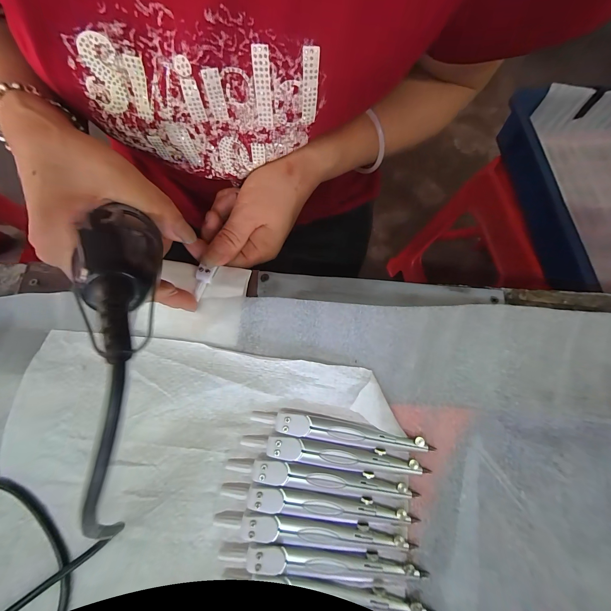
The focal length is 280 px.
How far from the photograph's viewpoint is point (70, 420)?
202 mm

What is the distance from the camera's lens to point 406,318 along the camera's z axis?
0.596ft

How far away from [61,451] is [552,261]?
1.962ft

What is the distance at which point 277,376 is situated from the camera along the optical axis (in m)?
0.20

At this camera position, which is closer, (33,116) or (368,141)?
(33,116)

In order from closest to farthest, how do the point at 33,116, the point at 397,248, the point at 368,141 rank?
the point at 33,116 → the point at 368,141 → the point at 397,248

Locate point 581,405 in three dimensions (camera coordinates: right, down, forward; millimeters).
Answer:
(205, 74, 208)

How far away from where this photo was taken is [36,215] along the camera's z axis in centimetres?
15.2

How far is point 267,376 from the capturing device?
205 mm

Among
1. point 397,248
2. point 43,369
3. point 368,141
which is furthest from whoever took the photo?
point 397,248

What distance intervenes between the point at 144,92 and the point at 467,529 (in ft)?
1.18

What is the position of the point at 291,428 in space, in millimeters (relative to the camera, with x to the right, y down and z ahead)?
(-10, 86, 197)

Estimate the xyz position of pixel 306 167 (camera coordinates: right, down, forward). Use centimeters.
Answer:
(0.0, -11.2, 22.7)

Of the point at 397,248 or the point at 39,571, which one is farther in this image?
the point at 397,248

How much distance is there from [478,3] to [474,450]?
0.30 meters

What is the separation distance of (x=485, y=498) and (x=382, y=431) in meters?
0.08

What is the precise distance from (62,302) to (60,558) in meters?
0.17

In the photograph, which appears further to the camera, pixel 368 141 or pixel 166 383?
pixel 368 141

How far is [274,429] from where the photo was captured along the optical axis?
0.20 m

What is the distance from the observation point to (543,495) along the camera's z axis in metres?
0.19

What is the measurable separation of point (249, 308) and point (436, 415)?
15.7 cm

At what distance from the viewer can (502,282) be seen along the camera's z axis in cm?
49.8

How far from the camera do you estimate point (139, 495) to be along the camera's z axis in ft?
0.62
